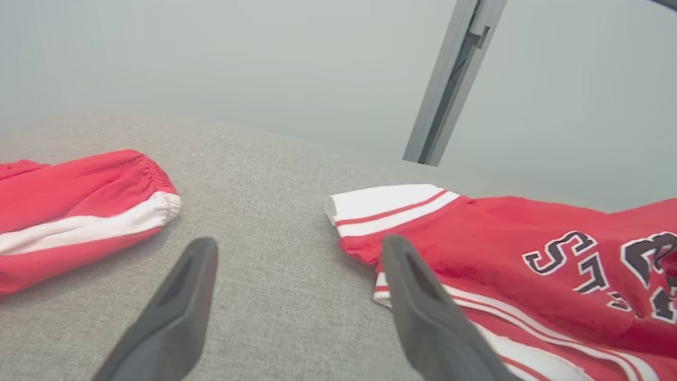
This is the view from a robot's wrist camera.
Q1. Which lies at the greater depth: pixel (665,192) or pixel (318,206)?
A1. Pixel (665,192).

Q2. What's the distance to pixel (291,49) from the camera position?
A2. About 71.6 cm.

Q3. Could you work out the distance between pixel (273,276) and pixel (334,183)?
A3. About 14.8 cm.

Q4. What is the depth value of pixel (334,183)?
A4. About 38.6 cm.

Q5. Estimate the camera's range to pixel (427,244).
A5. About 29.2 cm.

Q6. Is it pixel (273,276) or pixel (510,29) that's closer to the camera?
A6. Pixel (273,276).

